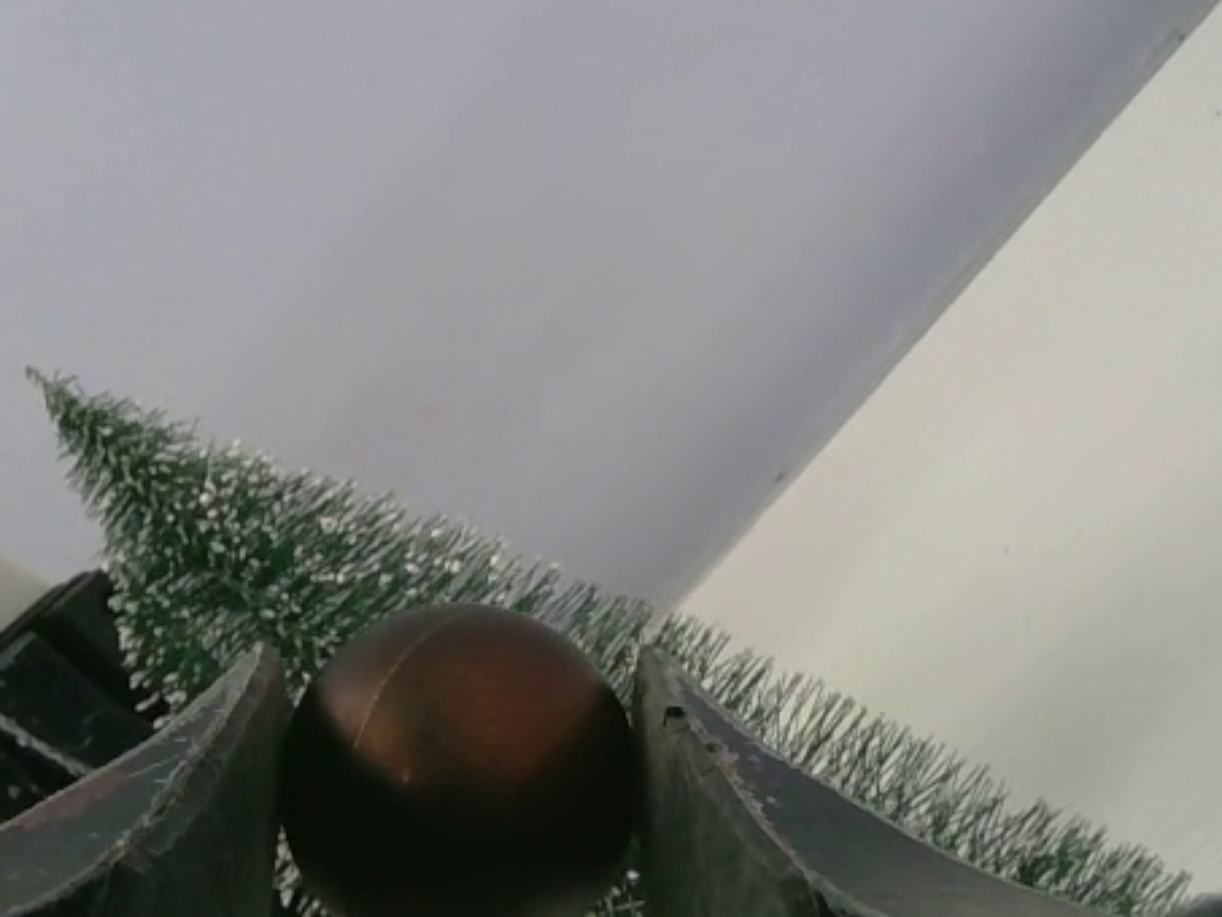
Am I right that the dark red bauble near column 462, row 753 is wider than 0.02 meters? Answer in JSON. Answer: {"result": true}
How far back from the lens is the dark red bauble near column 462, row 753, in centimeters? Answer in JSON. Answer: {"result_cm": 12.4}
